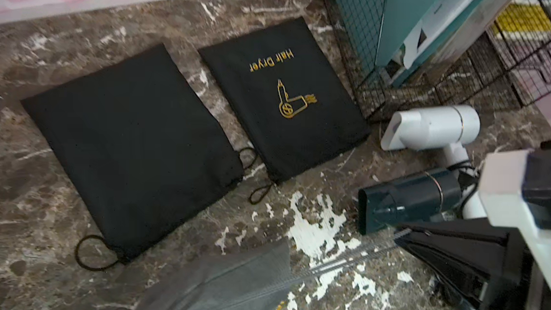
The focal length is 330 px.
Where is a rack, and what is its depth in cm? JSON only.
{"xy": [478, 83], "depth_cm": 69.3}
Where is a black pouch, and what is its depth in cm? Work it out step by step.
Position in the image: (144, 152)
Edges: (96, 72), (184, 221)
Span in pixels = sqrt((184 - 96)^2 + (221 - 72)^2) = 173 px
True span: about 23.5 cm
Distance = focal length * true span / span in pixels = 330 * 23.5 / 173 = 44.8 cm
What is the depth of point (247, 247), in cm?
44.6
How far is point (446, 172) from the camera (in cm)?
50.2
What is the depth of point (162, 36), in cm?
53.6
